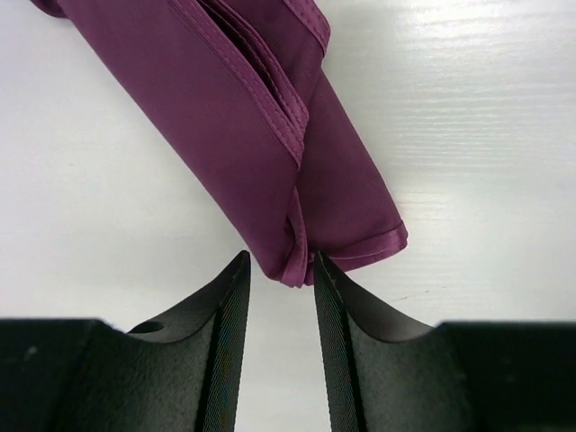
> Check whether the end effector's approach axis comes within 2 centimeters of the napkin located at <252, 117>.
No.
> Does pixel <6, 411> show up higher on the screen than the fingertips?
No.
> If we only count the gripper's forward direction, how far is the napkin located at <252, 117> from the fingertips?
About 50 millimeters.
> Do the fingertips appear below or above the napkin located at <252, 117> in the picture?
Below.
